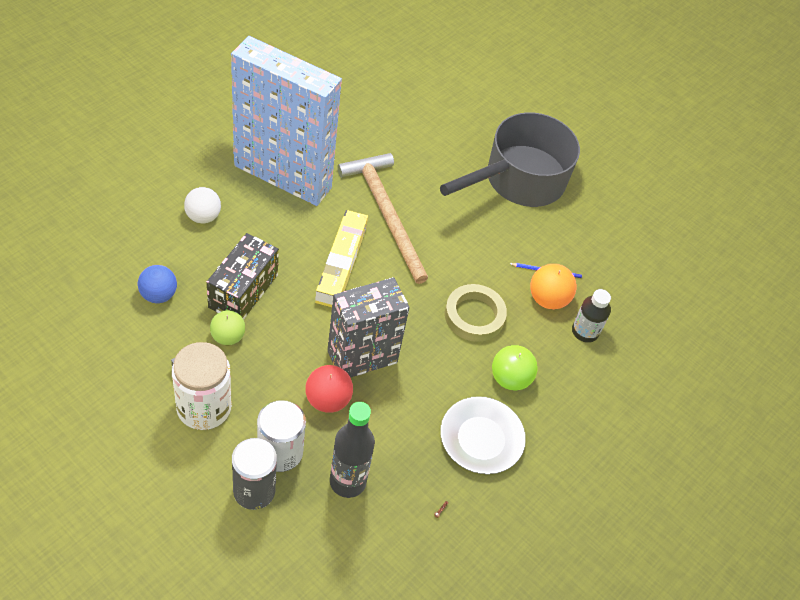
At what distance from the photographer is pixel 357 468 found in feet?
5.011

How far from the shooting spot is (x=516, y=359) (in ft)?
5.630

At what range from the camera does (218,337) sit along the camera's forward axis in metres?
1.715

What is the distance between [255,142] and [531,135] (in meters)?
0.572

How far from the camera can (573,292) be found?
6.018ft

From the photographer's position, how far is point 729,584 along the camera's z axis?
160.3cm

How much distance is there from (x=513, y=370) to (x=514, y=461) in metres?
0.153

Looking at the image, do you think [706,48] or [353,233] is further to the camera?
[706,48]

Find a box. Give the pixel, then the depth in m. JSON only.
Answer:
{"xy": [367, 327], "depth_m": 1.625}

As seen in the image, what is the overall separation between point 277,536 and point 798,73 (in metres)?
1.630

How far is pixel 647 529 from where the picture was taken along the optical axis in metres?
1.642

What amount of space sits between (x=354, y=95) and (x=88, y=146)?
21.79 inches

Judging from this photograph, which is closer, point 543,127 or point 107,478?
point 107,478

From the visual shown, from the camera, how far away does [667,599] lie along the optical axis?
157.7 cm

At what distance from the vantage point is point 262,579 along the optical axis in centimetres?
152.1

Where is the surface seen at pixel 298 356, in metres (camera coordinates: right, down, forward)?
(-0.176, 0.098, 1.753)

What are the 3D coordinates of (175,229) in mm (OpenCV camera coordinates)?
(-417, -131, 1880)
